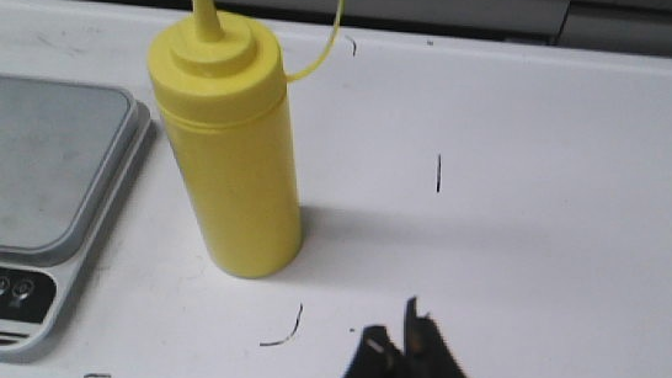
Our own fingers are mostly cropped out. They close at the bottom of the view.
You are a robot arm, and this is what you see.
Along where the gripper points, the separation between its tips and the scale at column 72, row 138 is 0.30 meters.
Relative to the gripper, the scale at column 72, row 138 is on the left.
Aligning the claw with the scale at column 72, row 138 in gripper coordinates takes 0.22 meters to the left and 0.03 meters down.
